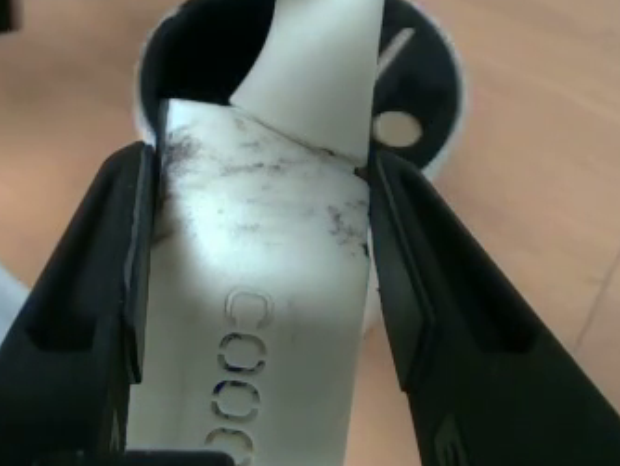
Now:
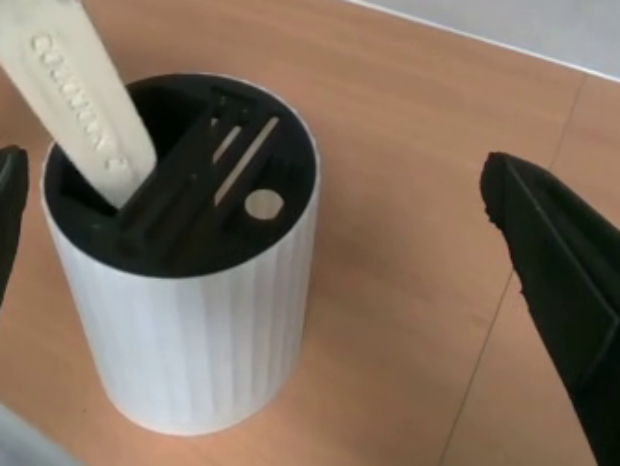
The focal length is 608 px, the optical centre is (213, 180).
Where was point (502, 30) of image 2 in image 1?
out of view
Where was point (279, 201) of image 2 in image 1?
[417, 126]
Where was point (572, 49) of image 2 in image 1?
out of view
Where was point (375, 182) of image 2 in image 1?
[480, 117]
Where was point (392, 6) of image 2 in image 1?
out of view
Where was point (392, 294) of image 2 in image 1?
[494, 242]
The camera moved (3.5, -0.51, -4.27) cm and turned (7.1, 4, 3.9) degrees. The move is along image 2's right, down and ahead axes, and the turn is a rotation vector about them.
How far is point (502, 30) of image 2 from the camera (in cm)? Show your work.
In image 1: out of view, so can't triangulate
Depth by eye ≈ 69.8 cm
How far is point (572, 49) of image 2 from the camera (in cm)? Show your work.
In image 1: out of view, so can't triangulate
Depth by eye ≈ 66.6 cm
